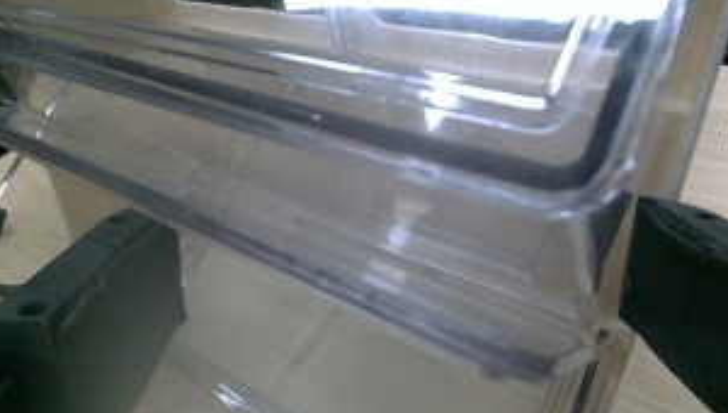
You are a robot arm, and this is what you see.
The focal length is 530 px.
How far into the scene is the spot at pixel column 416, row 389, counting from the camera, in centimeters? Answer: 25.2 cm
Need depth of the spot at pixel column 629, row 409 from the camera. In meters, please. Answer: 0.232 m
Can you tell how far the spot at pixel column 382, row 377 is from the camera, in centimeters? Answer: 26.0 cm
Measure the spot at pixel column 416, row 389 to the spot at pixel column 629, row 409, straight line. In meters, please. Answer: 0.093 m
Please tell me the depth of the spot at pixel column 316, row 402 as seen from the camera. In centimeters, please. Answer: 25.7 cm
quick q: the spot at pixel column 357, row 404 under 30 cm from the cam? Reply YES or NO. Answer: YES
